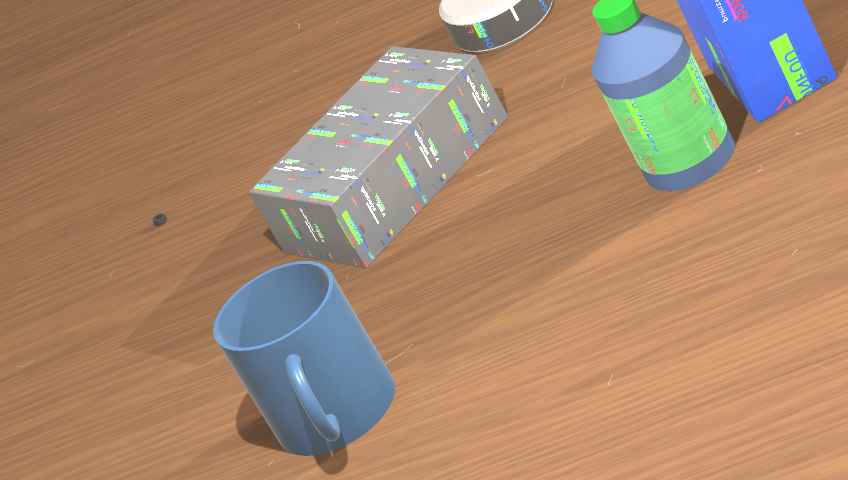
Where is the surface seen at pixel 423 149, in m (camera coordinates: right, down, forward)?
(0.000, -0.066, 2.257)

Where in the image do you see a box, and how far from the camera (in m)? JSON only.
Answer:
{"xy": [379, 155], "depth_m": 2.229}

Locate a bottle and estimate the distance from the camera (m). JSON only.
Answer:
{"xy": [659, 97], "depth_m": 2.092}

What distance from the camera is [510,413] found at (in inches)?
79.42

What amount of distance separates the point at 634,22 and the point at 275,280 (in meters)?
0.297

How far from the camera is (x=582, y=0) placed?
2401 millimetres

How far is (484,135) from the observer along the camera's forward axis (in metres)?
2.297

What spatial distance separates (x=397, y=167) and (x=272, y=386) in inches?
10.20

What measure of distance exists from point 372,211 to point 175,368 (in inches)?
7.16

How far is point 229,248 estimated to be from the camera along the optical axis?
2.342 m

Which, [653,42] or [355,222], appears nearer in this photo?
[653,42]

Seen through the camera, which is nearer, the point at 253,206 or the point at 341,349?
the point at 341,349

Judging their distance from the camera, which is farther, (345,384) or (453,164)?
(453,164)

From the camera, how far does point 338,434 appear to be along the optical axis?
203.8cm

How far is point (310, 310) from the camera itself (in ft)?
6.931

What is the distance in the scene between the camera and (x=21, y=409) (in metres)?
2.292

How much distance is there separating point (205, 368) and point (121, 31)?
1.887 ft

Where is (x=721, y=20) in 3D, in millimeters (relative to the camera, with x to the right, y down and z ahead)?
(202, -149, 2112)

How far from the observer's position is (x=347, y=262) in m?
2.246
